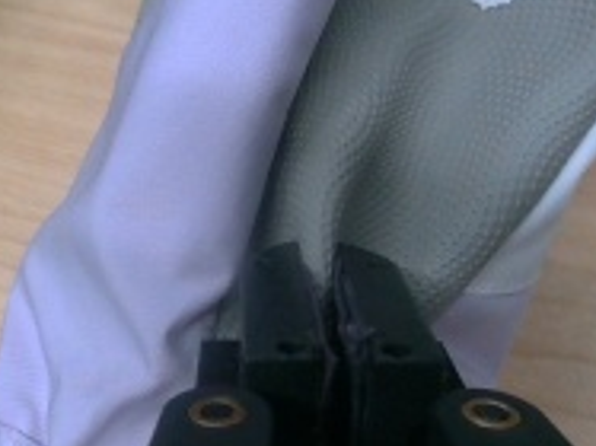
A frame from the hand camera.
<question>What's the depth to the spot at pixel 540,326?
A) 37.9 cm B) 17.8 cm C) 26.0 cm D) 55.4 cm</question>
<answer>B)</answer>
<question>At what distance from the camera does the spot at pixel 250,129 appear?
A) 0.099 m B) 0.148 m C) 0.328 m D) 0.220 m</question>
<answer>A)</answer>
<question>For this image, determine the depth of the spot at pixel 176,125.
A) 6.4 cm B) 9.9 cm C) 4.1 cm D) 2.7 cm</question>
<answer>B)</answer>
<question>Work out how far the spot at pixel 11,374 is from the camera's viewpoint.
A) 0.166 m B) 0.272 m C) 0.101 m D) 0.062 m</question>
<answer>A)</answer>
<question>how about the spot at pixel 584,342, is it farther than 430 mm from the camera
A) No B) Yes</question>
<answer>A)</answer>
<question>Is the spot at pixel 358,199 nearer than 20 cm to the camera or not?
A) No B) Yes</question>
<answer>B)</answer>
